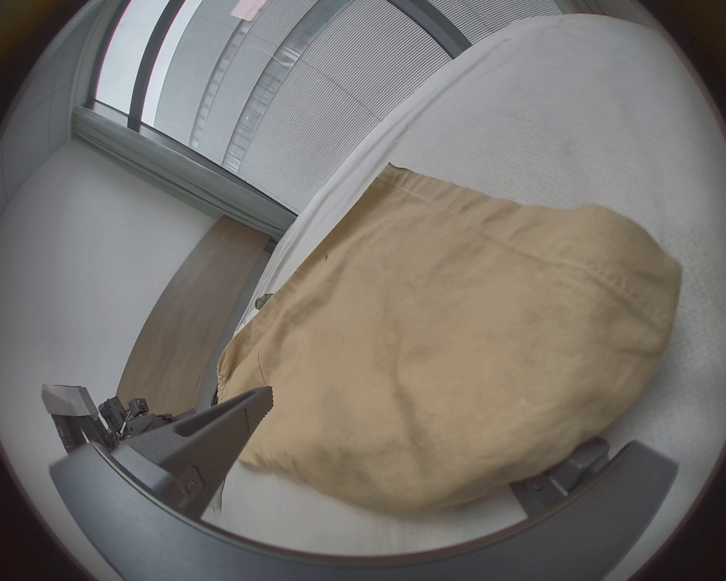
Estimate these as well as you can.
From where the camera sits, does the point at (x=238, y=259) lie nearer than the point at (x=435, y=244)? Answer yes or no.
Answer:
no
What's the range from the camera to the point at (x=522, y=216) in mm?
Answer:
77 millimetres
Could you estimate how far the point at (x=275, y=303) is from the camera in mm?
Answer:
234 millimetres
